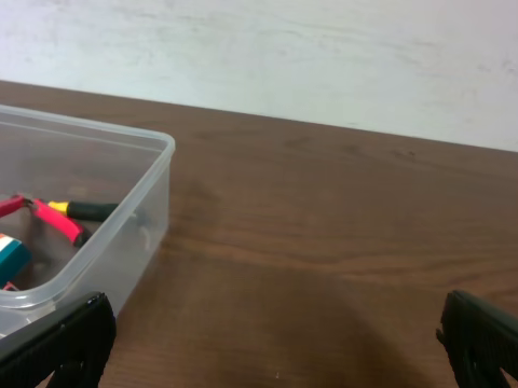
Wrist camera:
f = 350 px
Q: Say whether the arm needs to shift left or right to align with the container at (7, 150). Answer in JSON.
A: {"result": "left"}
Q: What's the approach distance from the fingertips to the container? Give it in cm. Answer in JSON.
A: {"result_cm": 26.1}
